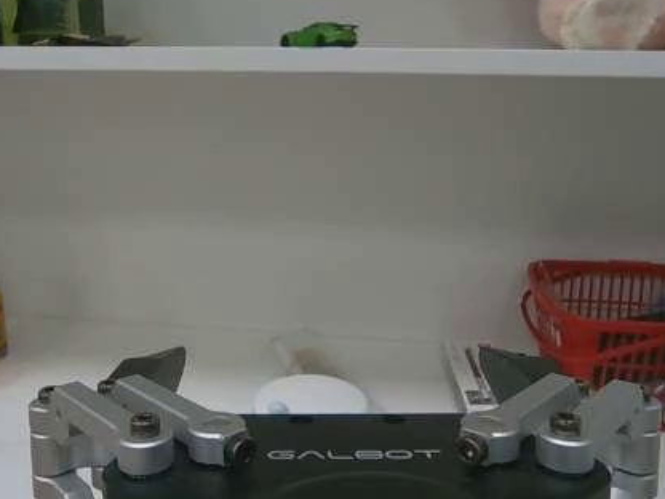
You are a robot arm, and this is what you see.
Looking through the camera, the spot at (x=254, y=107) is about 715 millimeters away.
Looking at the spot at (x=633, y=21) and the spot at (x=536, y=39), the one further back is the spot at (x=536, y=39).
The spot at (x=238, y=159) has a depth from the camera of 735 millimeters.
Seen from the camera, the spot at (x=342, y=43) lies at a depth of 561 millimeters.
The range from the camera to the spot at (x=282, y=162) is 731 millimeters.
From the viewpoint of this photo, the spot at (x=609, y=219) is 720 millimeters away.
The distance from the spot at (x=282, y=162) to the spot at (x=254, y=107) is 70 millimeters.
